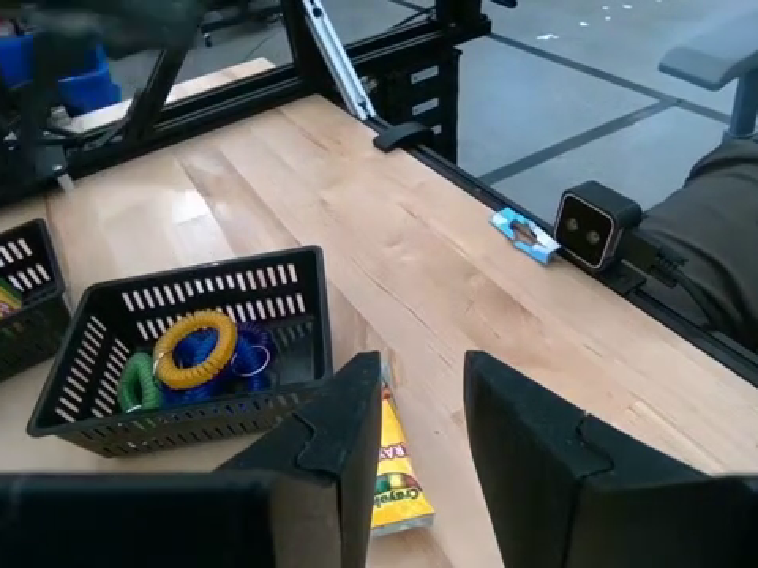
Find: distance between gripper tips and the small packet located at (403, 511).
Answer:
Approximately 5.9 inches
